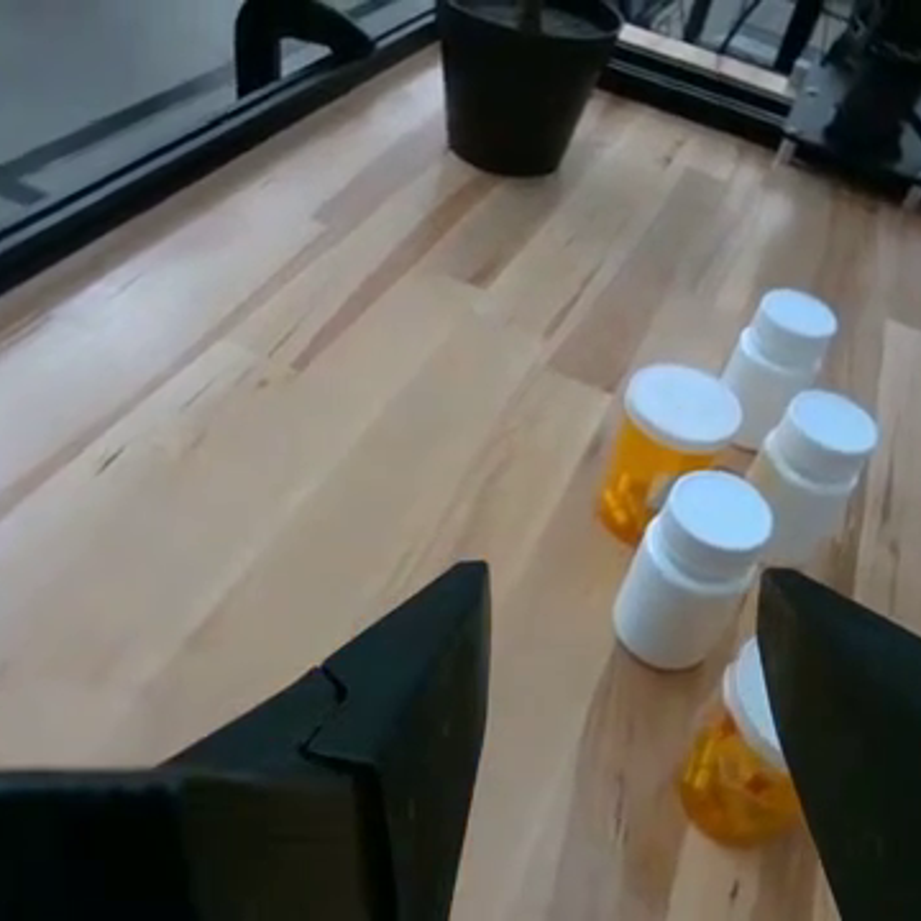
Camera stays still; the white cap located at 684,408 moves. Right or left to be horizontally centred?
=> left
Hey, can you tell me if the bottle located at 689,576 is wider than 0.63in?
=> yep
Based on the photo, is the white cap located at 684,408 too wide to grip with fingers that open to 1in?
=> yep
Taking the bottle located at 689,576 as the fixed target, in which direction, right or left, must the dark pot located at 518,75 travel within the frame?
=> right
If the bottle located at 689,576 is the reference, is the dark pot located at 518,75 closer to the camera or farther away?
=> farther
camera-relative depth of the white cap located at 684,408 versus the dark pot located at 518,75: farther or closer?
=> closer
